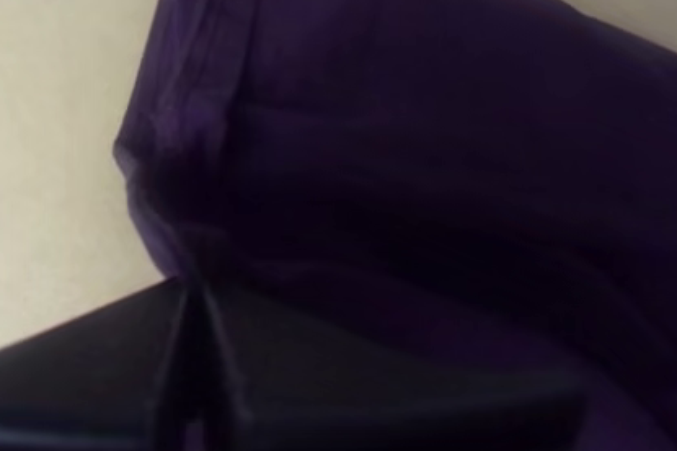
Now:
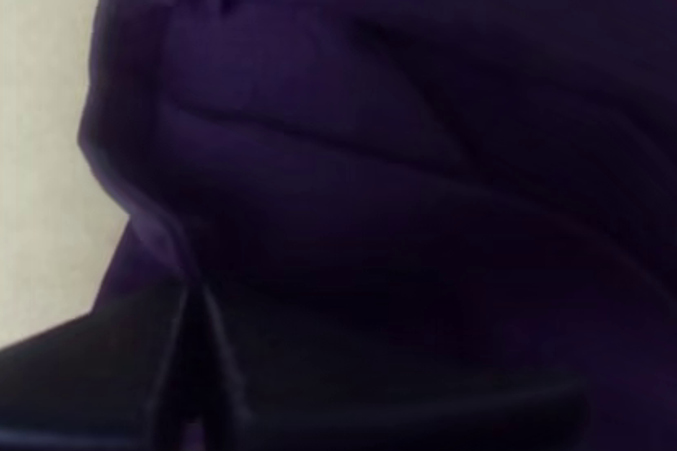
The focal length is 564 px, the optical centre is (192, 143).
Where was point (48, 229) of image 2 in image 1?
hidden
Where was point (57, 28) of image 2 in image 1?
[84, 207]
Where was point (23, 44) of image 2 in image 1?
[56, 223]
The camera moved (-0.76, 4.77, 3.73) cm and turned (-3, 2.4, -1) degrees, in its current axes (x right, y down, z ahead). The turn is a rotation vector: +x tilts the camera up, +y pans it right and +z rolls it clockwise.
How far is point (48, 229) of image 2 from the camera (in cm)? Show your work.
In image 1: hidden, so can't triangulate
Estimated depth ≈ 14.2 cm
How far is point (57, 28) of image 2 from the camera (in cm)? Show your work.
In image 1: (84, 207)
Lens distortion: small
With the camera's turn undone = (84, 207) rotated by (3, -2.4, 1) degrees = (59, 176)
Disparity in y = 176 − 28 = 148 px
Pixels from centre = 176 − 143 = 33 px
Depth = (focal length × move down − pixels from centre × move ahead) ÷ disparity = (564 × 4.77 − 33 × 3.73) ÷ 148 = (2690.28 − 123.09) ÷ 148 = 2567.19 ÷ 148 = 17.3 cm
